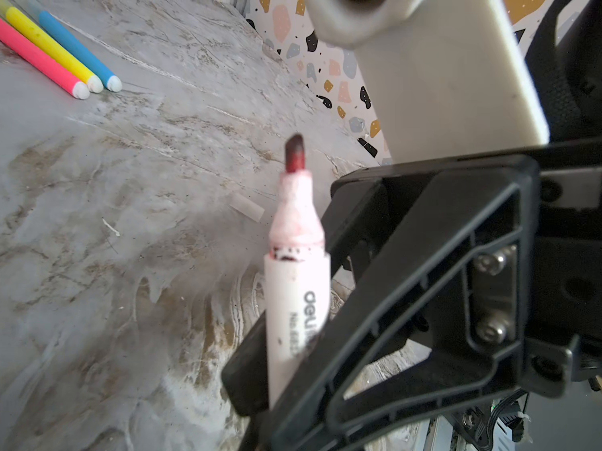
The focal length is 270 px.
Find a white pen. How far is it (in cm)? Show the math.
Position in the image: (296, 292)
Opposite edges: (263, 271), (330, 271)
Size in pixels = 330 − 263 = 67 px
True size ≈ 1.5 cm
Depth = focal length × true size / size in pixels = 270 × 1.5 / 67 = 6.0 cm
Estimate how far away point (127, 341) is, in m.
0.182
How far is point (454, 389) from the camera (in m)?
0.076
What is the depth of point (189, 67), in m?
0.388
